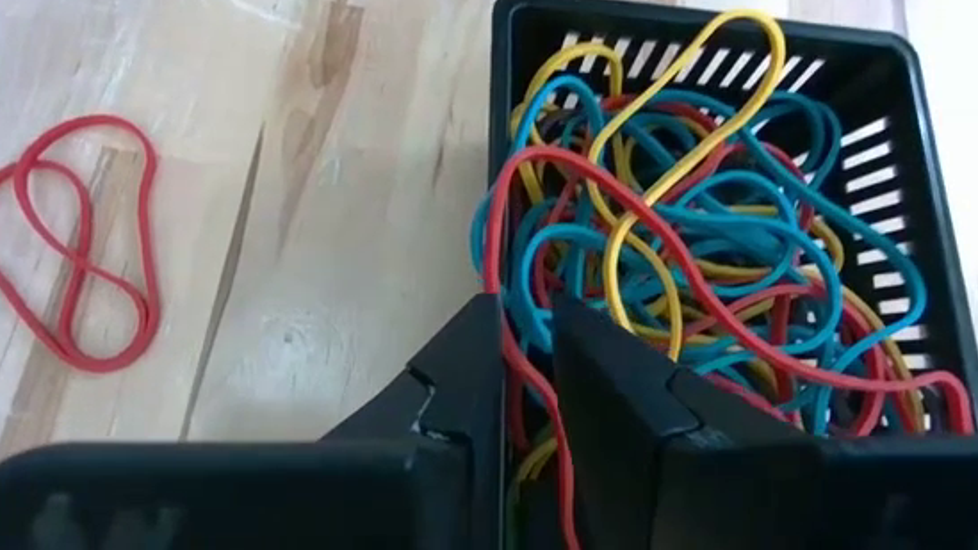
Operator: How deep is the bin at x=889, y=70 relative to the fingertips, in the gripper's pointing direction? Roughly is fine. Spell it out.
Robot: six centimetres
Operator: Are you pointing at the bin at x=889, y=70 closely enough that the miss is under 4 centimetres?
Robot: no
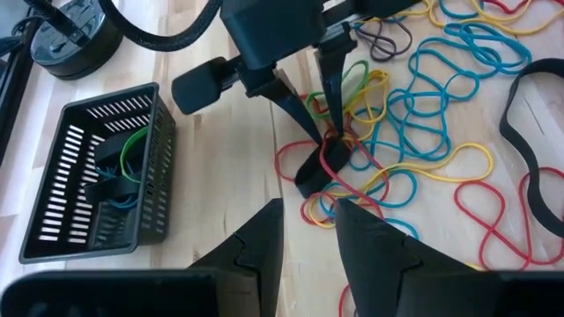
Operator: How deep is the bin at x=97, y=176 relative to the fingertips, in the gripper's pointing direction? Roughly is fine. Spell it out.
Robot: eighteen centimetres
